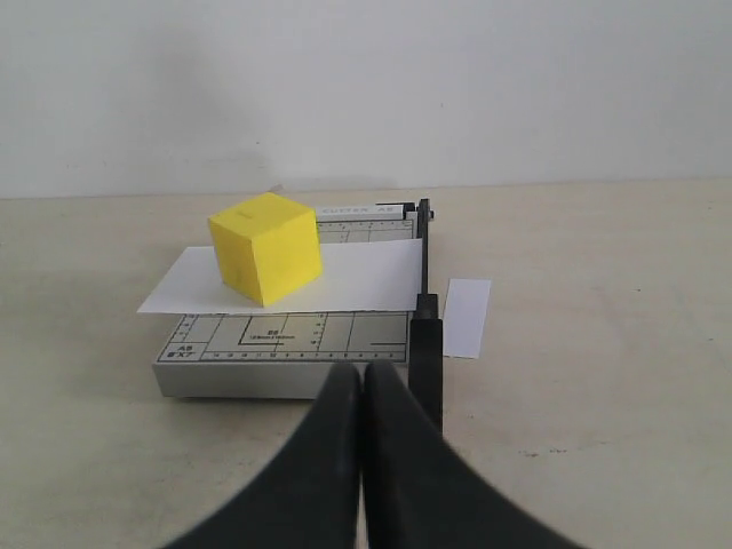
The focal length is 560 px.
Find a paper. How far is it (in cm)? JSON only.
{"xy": [367, 275], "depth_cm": 45.9}
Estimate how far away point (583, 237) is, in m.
0.552
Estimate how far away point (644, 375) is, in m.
0.386
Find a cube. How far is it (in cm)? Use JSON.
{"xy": [265, 235], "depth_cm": 40.9}
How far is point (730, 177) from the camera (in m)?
0.632
